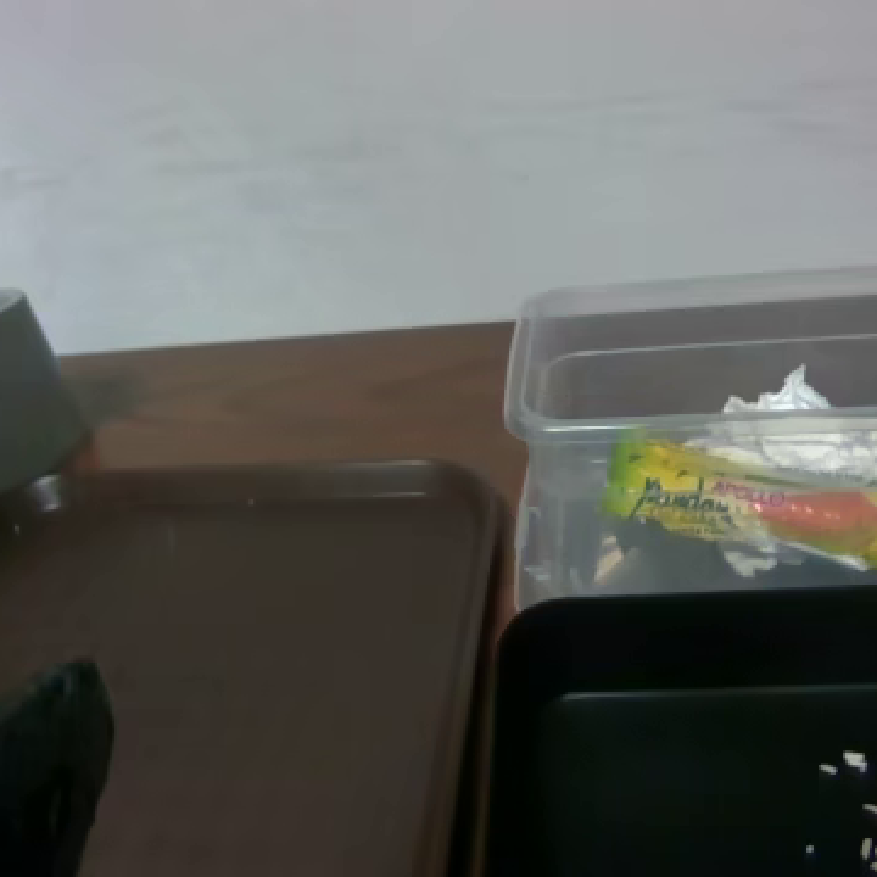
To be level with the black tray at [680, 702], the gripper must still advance 15 centimeters.
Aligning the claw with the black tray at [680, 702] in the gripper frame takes 7 centimeters to the right and 14 centimeters down.
